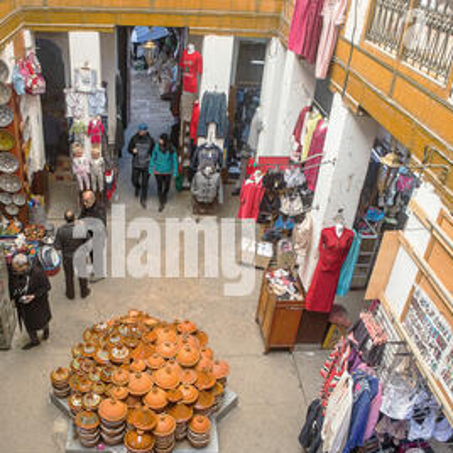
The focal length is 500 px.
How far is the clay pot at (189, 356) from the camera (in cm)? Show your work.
Edges: (176, 356), (200, 356)
Real size ≈ 29.0 cm
Size in pixels = 200 − 176 = 24 px
Depth = focal length × real size ÷ size in pixels = 500 × 29.0 ÷ 24 = 604.2 cm
